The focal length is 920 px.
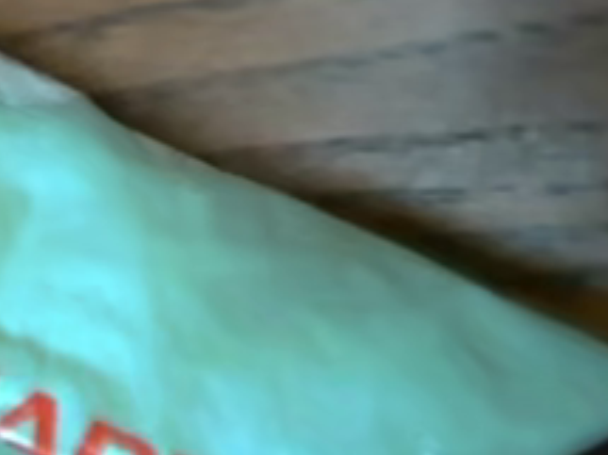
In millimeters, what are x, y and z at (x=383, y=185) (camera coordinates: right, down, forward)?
(8, -4, 94)

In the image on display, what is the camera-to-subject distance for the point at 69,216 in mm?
88

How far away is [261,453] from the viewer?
0.079 metres

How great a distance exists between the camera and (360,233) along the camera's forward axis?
9.2cm

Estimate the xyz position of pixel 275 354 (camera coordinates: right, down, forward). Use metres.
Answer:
(-0.003, 0.011, 0.080)

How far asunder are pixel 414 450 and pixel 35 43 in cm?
6.2

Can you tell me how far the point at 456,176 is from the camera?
91mm

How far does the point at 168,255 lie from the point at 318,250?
0.046 feet

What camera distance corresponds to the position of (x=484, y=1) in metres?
0.088

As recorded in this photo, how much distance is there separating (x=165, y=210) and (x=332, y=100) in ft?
0.067

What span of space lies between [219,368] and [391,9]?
3.8cm

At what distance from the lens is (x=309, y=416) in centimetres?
7.9

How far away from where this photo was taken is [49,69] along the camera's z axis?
10.3cm

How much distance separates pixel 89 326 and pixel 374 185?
0.032 metres

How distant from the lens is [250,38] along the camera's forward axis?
0.313 feet

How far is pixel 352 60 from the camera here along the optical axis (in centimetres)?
9.3

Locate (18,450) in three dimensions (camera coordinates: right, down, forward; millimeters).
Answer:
(-26, 21, 82)
